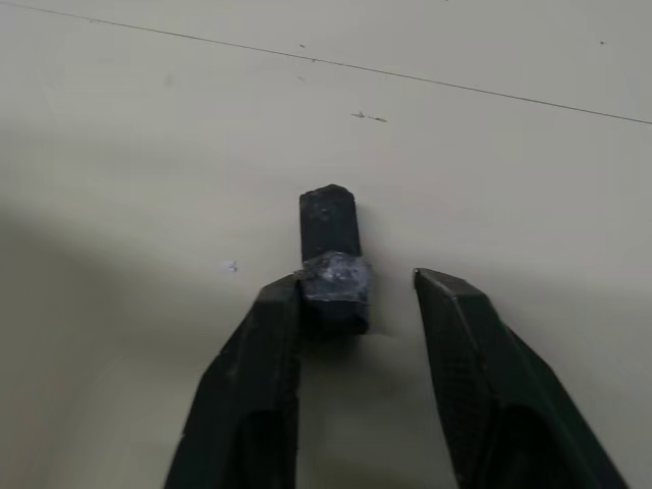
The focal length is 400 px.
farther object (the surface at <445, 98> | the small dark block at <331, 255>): The surface at <445, 98>.
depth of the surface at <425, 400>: 3.5 in.
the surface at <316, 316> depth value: 3.5 in.
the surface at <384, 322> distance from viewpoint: 4.1 in.
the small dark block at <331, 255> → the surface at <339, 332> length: 0.7 in.
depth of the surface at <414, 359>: 3.8 in.
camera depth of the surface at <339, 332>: 3.5 in.
